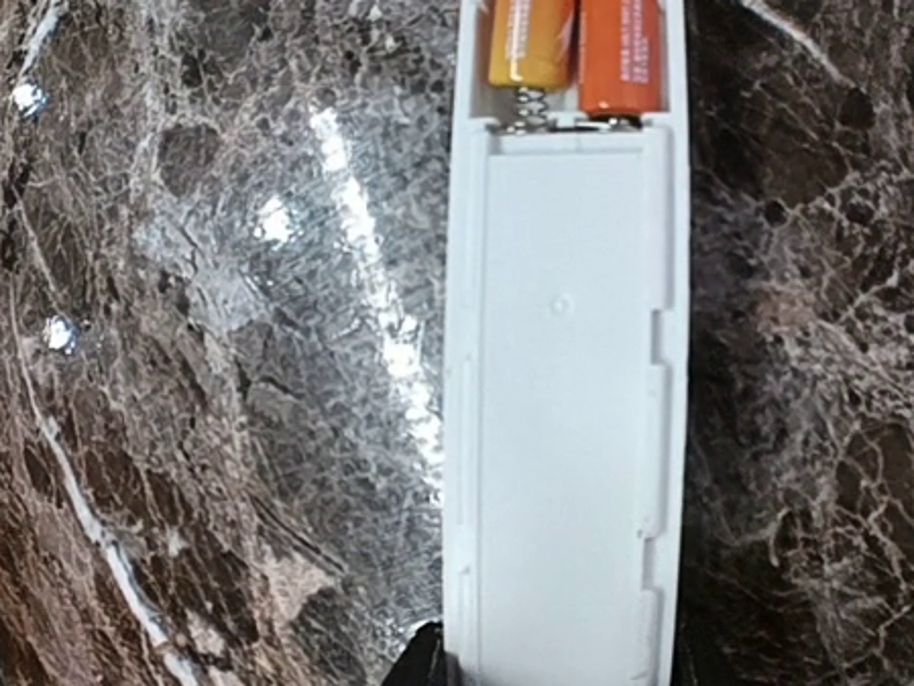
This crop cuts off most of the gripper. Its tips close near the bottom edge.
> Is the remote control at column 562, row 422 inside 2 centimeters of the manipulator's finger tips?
No
